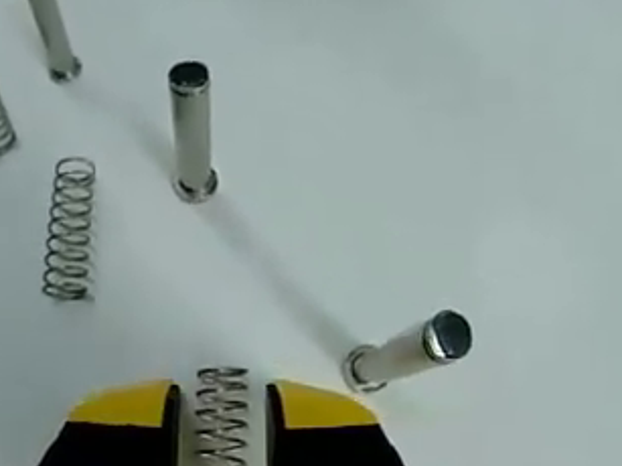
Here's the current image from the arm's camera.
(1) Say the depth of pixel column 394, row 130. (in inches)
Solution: Roughly 7.5 inches.
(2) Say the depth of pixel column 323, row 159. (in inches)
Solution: Roughly 6.9 inches.
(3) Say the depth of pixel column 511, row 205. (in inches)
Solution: Roughly 7.3 inches.
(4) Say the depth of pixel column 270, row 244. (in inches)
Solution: Roughly 6.1 inches.
